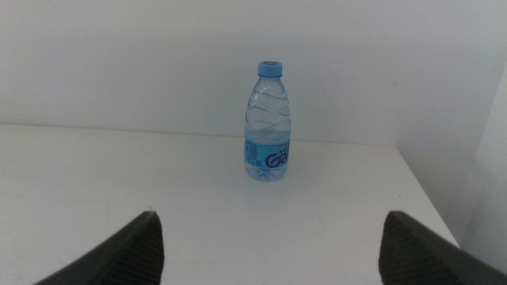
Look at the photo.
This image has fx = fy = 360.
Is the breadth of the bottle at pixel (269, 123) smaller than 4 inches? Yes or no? yes
